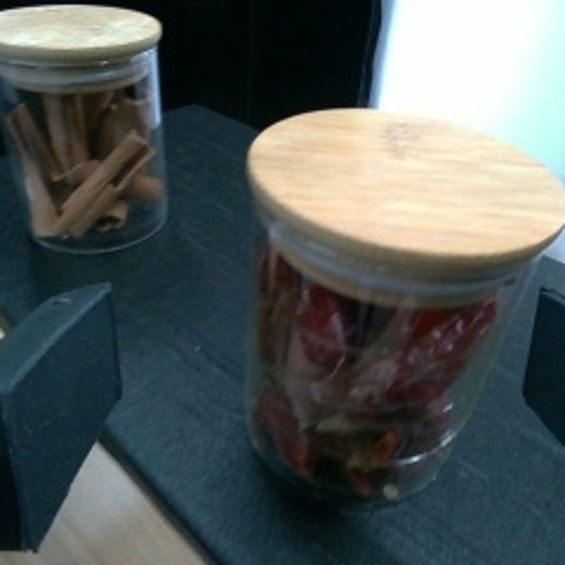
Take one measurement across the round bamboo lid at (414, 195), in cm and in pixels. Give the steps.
Real size: about 6.4 cm
Opposite edges: (250, 150), (556, 234)
Size in the image = sqrt((556 - 250)^2 + (234 - 150)^2) = 317 px
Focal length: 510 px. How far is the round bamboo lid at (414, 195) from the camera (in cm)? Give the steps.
Distance from the camera = focal length * real size / size in the image = 510 * 6.4 / 317 = 10.3 cm
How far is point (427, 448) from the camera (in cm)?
12.8
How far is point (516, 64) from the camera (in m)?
1.48
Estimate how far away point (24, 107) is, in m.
0.19
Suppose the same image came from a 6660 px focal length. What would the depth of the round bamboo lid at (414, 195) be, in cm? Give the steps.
Distance from the camera = focal length * real size / size in the image = 6660 * 6.4 / 317 = 134.5 cm
